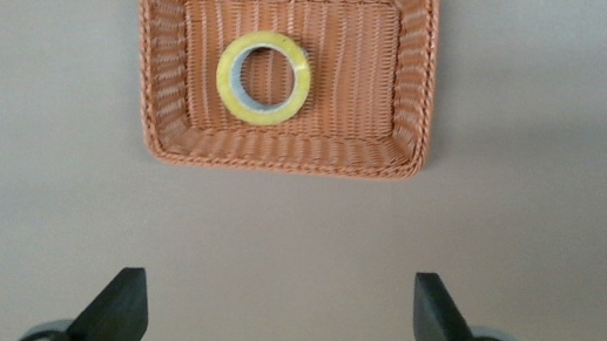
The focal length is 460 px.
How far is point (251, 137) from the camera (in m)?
0.600
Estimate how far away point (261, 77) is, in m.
0.595
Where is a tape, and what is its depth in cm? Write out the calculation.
Location: (228, 79)
Edges: (216, 78), (311, 78)
Size in the image = 311 - 216 = 95 px
True size ≈ 11.5 cm
Distance = focal length · true size / size in the image = 460 · 11.5 / 95 = 55.7 cm
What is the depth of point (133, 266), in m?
0.657
